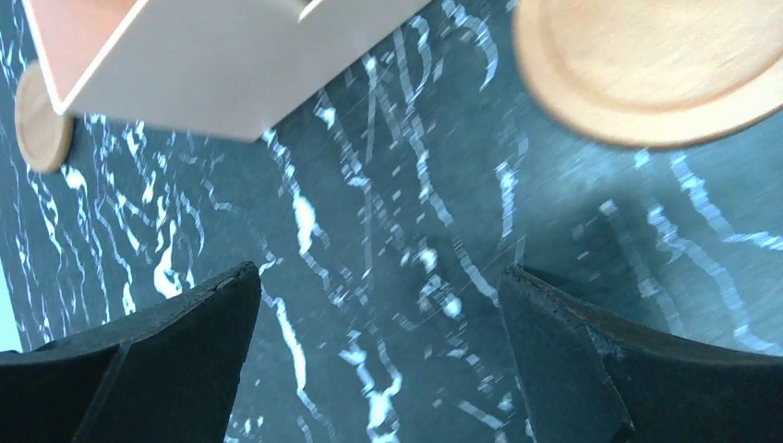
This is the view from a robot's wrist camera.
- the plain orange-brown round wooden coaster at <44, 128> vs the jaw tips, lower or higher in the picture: Higher
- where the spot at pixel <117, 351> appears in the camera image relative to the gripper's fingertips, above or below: Below
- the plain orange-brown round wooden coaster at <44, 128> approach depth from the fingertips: 0.183 meters
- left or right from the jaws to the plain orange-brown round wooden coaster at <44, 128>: Left
